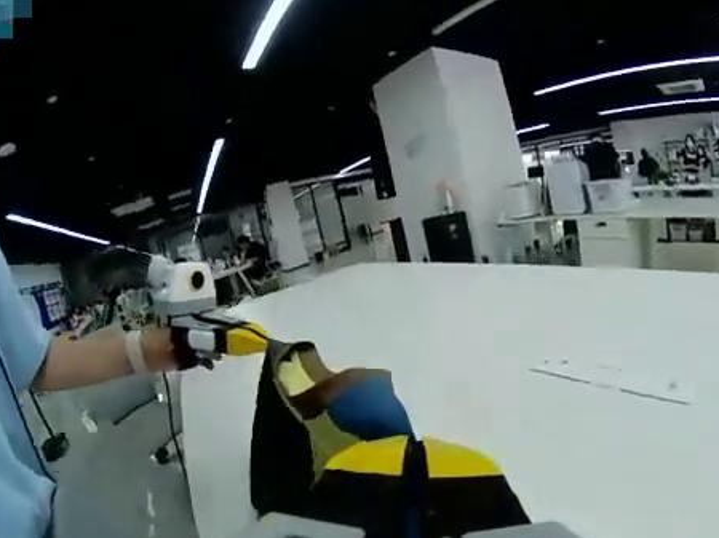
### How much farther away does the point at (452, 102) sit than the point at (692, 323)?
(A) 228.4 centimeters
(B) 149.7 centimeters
(A) 228.4 centimeters

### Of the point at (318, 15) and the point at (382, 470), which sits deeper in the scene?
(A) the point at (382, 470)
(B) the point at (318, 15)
(B) the point at (318, 15)

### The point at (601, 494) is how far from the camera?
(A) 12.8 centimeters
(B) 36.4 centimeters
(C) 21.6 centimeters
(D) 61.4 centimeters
(C) 21.6 centimeters

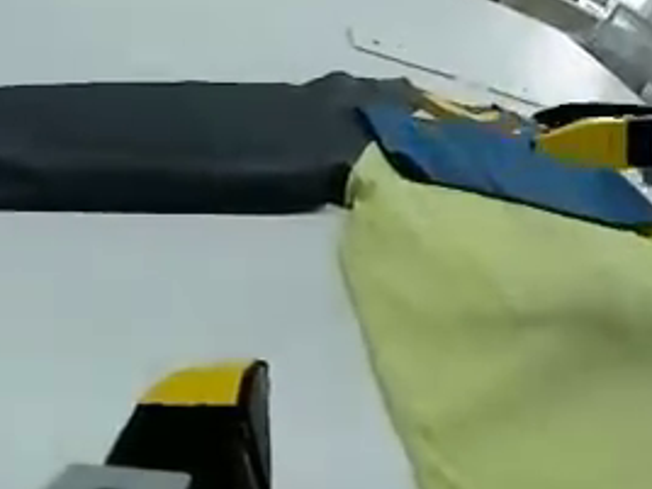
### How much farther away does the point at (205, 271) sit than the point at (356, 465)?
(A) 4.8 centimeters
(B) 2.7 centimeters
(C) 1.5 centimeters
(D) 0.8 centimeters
(A) 4.8 centimeters

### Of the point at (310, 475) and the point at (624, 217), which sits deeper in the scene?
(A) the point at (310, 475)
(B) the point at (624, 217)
(B) the point at (624, 217)

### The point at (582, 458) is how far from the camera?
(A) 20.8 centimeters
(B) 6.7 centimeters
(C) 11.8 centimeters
(A) 20.8 centimeters

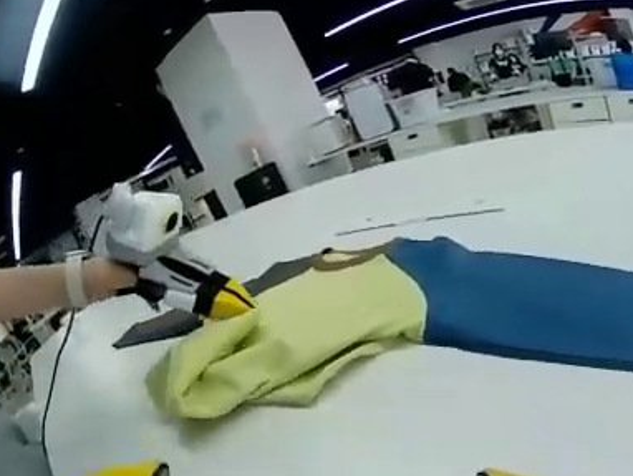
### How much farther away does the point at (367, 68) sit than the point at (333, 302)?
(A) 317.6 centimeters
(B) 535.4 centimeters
(B) 535.4 centimeters

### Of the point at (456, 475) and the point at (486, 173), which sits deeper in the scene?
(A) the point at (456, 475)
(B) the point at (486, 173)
(B) the point at (486, 173)

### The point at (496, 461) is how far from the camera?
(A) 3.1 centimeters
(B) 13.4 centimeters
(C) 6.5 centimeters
(B) 13.4 centimeters

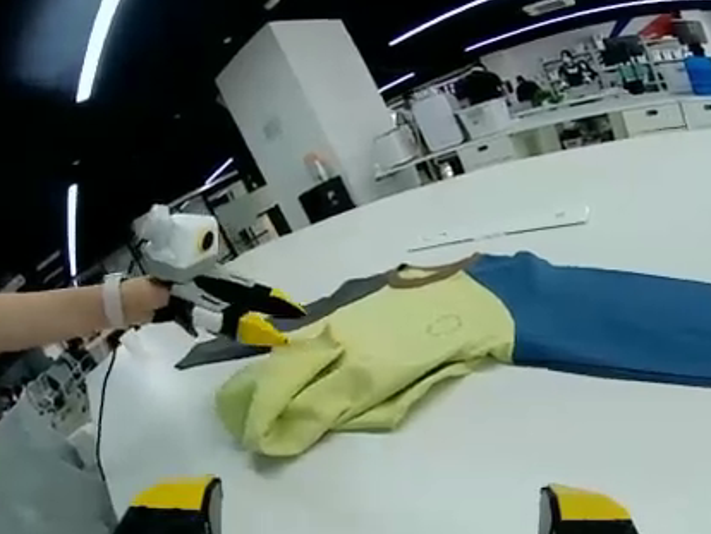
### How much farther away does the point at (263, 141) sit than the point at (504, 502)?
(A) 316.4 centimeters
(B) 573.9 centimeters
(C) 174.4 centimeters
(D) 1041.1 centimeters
(A) 316.4 centimeters

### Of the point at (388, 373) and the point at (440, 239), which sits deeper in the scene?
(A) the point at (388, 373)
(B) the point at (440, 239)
(B) the point at (440, 239)

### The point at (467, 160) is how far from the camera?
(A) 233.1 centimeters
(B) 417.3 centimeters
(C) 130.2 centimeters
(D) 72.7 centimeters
(A) 233.1 centimeters

